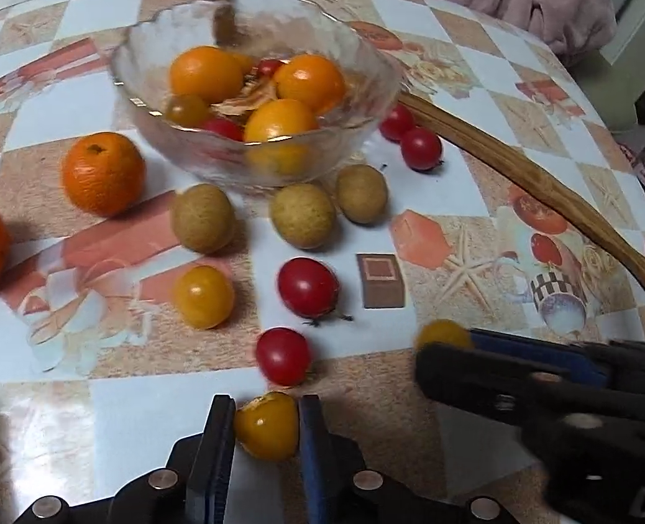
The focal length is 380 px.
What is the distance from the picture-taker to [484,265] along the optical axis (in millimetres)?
182

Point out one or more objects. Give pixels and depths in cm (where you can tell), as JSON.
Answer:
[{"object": "glass bowl", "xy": [375, 69]}, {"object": "yellow cherry tomato", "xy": [267, 424], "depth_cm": 10.5}]

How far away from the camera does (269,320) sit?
143mm

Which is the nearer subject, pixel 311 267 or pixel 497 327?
pixel 311 267

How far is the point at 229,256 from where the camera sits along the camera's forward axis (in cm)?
15.2

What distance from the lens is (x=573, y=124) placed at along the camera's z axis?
29.4 centimetres

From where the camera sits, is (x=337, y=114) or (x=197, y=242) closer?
(x=197, y=242)

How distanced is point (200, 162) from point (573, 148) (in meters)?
0.303

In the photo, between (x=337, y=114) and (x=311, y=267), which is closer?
(x=311, y=267)

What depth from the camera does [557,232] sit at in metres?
0.212

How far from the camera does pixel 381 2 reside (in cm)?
29.5

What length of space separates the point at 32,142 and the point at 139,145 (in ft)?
0.220

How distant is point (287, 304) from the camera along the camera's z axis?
13.7 cm

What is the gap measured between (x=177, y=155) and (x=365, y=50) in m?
0.112

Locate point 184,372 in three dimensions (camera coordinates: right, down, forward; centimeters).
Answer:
(-4.9, 3.9, 12.6)

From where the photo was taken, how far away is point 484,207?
201mm

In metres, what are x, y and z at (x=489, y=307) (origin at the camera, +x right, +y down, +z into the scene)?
(0.080, 0.020, 0.171)

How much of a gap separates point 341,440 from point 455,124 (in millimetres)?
198
